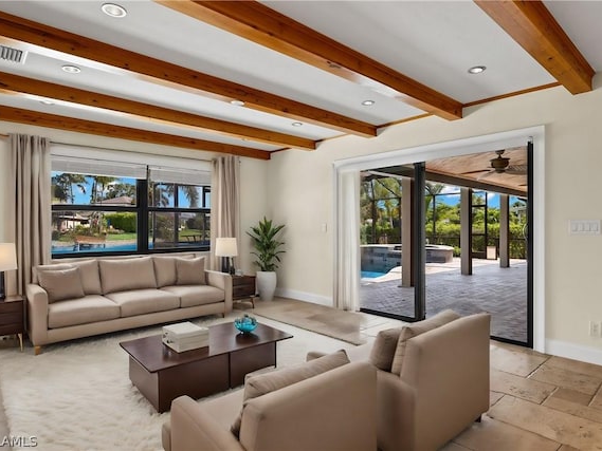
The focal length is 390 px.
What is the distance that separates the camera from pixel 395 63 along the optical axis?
3.31 metres

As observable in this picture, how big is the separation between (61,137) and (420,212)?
472cm

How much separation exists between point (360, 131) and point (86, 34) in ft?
10.8

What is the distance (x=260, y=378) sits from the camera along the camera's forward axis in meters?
1.56

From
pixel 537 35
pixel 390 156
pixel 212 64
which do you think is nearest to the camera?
pixel 537 35

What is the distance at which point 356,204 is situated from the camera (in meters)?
5.77

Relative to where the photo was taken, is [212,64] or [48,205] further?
[48,205]

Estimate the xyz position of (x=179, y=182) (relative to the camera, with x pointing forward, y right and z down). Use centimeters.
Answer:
(606, -190, -68)

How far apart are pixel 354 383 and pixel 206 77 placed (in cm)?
299

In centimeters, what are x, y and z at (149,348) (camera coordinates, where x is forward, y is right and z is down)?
(306, -119, 97)

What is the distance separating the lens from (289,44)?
262cm

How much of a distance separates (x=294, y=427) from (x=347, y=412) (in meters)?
0.32

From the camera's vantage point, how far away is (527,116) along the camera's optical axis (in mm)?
3960

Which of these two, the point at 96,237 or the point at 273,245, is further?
the point at 273,245

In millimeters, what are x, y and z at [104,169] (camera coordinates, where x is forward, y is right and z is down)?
(5313, -2700, -770)

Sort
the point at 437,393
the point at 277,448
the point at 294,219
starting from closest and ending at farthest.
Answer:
the point at 277,448, the point at 437,393, the point at 294,219

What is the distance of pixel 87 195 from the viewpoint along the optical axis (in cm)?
542

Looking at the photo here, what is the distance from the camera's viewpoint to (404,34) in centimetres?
280

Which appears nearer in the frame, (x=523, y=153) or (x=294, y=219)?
(x=523, y=153)

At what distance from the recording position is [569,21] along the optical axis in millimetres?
2666

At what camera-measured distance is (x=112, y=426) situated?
2485 mm

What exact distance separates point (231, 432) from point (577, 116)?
4.04m

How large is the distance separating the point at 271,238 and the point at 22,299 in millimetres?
3663
